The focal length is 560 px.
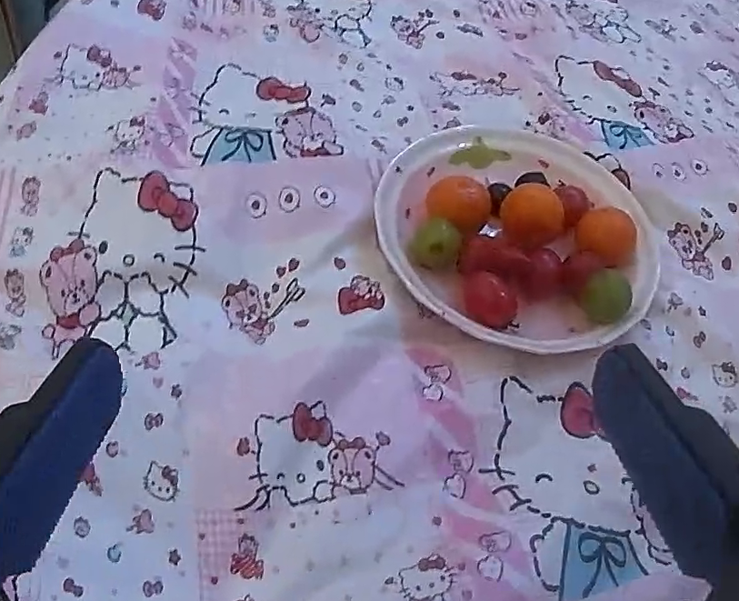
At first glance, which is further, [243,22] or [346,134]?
[243,22]

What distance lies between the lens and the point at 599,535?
0.242 meters

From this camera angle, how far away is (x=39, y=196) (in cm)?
31.6

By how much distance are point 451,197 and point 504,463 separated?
0.562 feet

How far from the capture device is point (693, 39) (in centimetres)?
55.6

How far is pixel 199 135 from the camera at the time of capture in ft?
1.241

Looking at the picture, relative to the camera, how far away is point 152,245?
0.319 m

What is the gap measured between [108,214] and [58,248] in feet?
0.130

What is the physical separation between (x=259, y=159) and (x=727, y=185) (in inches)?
14.87

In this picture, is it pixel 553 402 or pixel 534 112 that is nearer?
pixel 553 402

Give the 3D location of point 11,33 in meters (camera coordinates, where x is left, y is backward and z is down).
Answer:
(0.348, -0.411, -0.239)

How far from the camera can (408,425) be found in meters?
0.286

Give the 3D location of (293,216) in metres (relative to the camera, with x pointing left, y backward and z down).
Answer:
(0.049, -0.355, -0.053)

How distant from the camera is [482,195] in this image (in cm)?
35.7

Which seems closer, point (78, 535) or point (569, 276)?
point (78, 535)

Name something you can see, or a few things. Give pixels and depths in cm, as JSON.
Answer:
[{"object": "bedspread", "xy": [262, 112], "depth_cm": 40.5}]

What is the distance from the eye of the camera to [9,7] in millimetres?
393

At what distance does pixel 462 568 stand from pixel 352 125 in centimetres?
31.9
